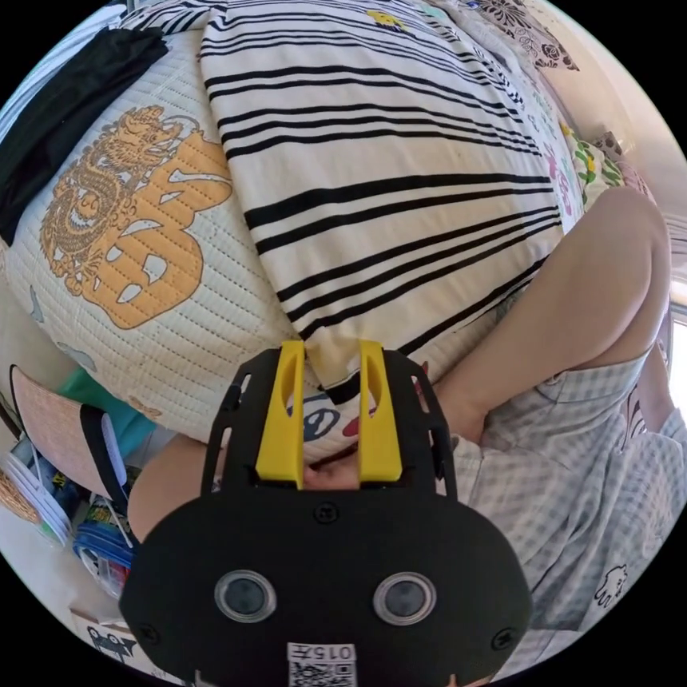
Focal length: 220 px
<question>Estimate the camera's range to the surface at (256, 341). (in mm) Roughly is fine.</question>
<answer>153</answer>
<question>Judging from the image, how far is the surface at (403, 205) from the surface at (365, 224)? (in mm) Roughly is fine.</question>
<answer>42</answer>
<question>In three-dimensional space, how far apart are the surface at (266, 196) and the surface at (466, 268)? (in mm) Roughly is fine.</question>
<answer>200</answer>
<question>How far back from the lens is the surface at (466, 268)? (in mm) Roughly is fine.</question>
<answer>208</answer>
